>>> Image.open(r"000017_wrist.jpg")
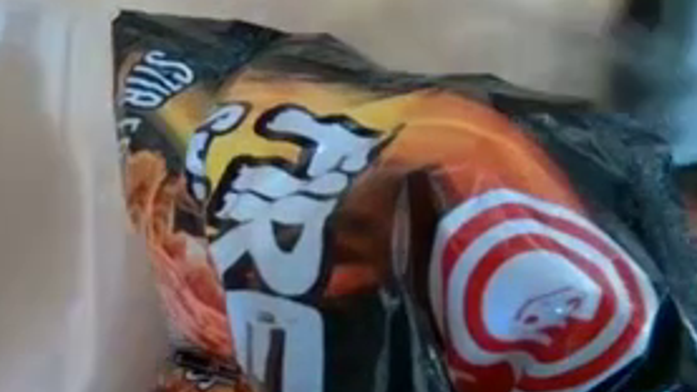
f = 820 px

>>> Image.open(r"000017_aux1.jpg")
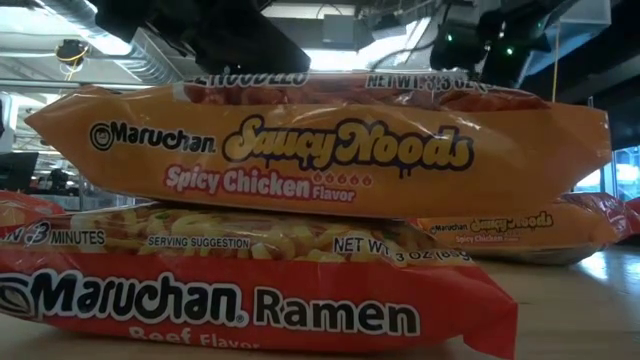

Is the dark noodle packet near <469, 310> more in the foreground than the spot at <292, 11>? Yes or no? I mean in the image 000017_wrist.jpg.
yes

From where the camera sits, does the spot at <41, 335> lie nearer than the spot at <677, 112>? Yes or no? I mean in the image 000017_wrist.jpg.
yes

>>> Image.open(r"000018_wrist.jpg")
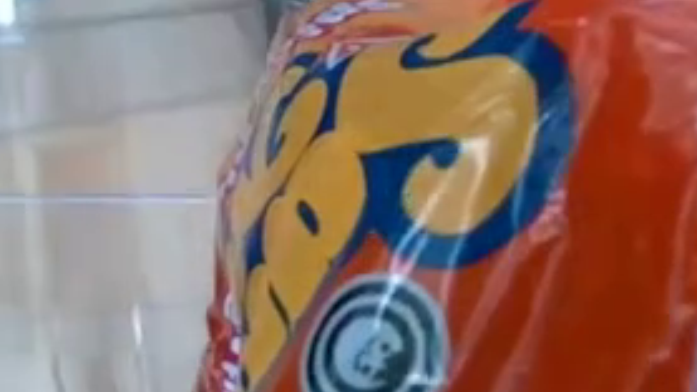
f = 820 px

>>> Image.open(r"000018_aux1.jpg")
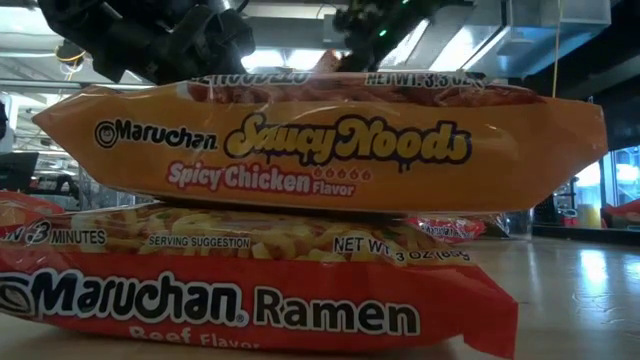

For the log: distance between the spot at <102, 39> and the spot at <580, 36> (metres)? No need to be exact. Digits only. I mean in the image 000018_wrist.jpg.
0.42

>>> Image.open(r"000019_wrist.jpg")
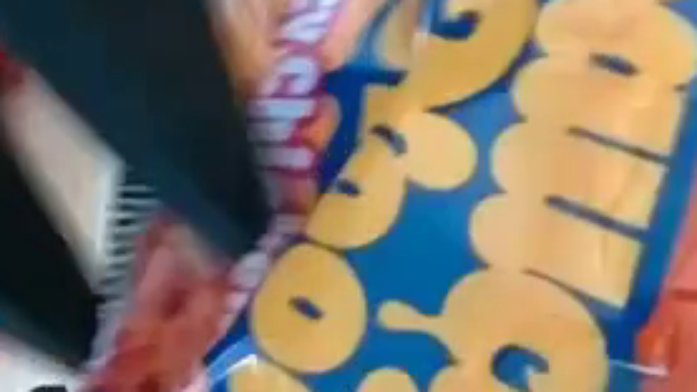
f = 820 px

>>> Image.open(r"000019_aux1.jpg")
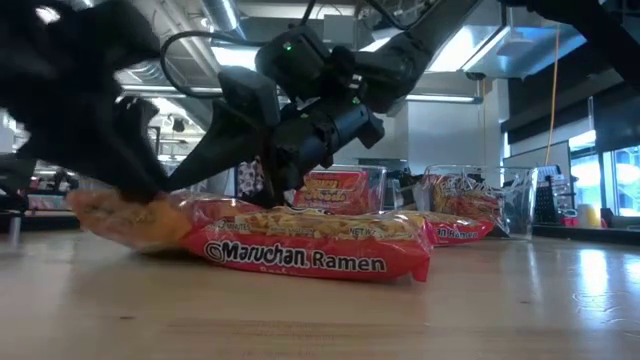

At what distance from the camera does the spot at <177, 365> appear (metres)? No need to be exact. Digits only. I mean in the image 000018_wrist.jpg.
0.36

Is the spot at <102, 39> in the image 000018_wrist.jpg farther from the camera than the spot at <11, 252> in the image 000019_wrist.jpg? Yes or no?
yes

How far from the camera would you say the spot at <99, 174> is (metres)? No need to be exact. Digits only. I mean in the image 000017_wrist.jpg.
0.19

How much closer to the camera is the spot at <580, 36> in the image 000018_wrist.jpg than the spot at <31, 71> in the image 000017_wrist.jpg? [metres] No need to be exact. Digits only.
0.11

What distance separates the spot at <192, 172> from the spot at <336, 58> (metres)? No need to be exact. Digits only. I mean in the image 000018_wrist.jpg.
0.35

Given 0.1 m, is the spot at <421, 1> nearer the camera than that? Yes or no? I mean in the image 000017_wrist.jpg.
no

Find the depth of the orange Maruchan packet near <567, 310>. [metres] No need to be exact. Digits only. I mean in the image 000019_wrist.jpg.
0.07

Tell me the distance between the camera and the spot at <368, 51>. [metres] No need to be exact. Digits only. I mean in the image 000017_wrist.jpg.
0.23

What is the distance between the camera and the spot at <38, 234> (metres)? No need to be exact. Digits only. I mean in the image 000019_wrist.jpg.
0.11

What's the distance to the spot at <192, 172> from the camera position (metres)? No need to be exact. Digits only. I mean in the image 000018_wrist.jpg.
0.43

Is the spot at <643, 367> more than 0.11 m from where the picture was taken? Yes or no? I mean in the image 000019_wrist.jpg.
no

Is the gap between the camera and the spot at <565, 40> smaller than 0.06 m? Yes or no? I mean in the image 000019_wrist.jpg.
no

